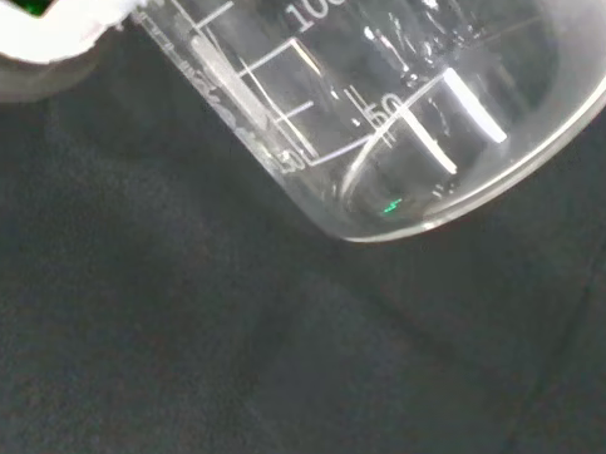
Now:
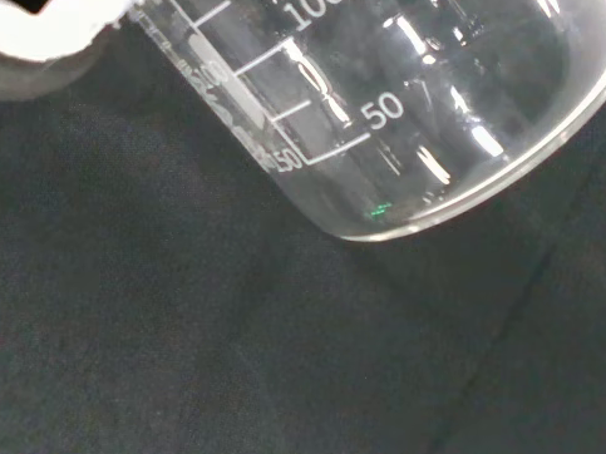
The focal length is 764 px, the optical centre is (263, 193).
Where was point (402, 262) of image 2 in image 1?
[425, 310]
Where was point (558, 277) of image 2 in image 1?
[596, 325]
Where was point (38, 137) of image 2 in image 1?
[35, 183]
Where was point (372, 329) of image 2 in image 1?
[396, 383]
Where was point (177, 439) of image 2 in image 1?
out of view
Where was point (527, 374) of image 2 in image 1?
[571, 432]
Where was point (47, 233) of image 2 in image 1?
[45, 283]
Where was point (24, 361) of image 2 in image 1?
[22, 422]
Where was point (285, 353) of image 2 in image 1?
[303, 410]
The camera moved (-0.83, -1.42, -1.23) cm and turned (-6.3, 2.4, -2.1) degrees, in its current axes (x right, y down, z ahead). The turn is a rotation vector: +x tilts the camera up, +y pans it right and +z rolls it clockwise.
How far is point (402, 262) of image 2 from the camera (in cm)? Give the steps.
In image 1: (425, 310)
Lens distortion: small
Corrected for the turn = (425, 310) rotated by (6.3, -2.4, 2.1) degrees = (387, 230)
Shift in y = 230 - 262 = -32 px
Pixels from centre = 230 - 193 = 37 px
Depth = (focal length × move down - pixels from centre × move ahead) / shift = (764 × (-1.42) - 37 × (-1.23)) / (-32) = (-1084.88 - (-45.51)) / (-32) = -1039.37 / (-32) = 32.5 cm
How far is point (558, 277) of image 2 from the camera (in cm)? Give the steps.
In image 1: (596, 325)
Lens distortion: small
Corrected for the turn = (596, 325) rotated by (6.3, -2.4, 2.1) degrees = (551, 249)
Shift in y = 249 - 277 = -28 px
Pixels from centre = 249 - 193 = 56 px
Depth = (focal length × move down - pixels from centre × move ahead) / shift = (764 × (-1.42) - 56 × (-1.23)) / (-28) = (-1084.88 - (-68.88)) / (-28) = -1016 / (-28) = 36.3 cm
